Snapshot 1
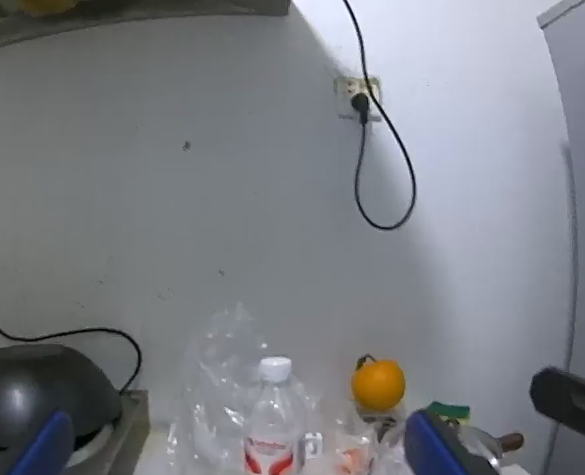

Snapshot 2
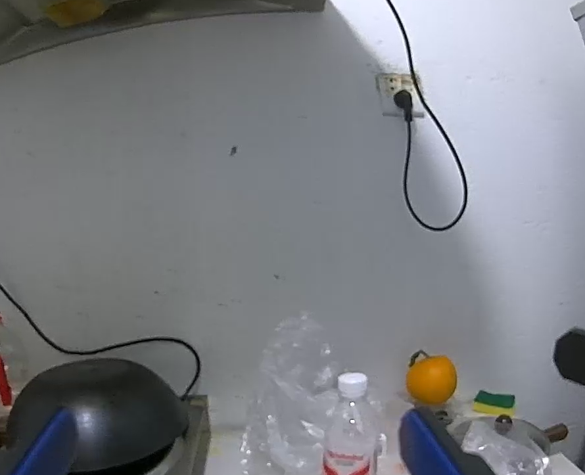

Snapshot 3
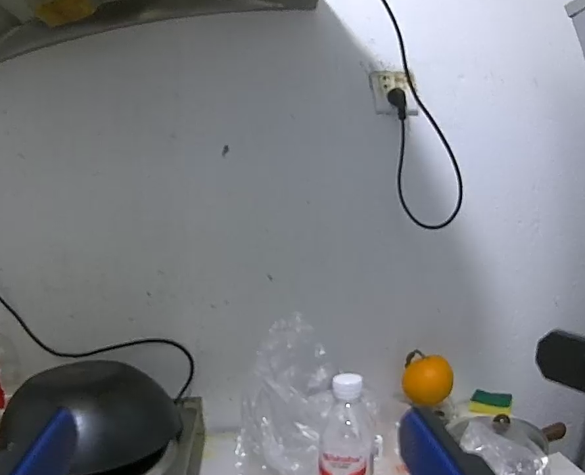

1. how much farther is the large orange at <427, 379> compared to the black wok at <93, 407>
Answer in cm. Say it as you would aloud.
Eighteen centimetres
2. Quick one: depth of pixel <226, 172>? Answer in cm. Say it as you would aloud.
Seventy-two centimetres
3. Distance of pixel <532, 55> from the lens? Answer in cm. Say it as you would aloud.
Seventy-eight centimetres
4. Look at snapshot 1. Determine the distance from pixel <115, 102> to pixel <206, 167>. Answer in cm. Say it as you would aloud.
Twenty-three centimetres
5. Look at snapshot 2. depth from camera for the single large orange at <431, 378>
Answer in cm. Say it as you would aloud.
Sixty-five centimetres
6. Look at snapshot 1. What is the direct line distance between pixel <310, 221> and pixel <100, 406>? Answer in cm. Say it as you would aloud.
Forty-eight centimetres
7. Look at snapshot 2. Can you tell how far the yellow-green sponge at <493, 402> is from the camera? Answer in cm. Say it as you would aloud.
Seventy-one centimetres
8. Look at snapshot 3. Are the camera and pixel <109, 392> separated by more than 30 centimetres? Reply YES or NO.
YES
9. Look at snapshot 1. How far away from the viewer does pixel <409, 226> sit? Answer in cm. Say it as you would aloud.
Seventy-seven centimetres
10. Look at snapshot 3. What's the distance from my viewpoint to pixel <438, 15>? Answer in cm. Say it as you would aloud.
Seventy-six centimetres
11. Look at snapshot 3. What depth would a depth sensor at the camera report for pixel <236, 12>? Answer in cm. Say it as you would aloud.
Seventy-two centimetres
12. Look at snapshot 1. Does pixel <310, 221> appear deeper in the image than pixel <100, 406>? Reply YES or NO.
YES
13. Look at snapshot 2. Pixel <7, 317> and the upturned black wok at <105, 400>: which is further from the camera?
Pixel <7, 317>
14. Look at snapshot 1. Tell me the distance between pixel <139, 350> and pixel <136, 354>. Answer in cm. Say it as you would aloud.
One centimetre
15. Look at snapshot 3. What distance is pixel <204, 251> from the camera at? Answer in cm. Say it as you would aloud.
Seventy-two centimetres
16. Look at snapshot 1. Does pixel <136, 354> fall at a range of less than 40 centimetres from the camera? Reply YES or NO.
NO
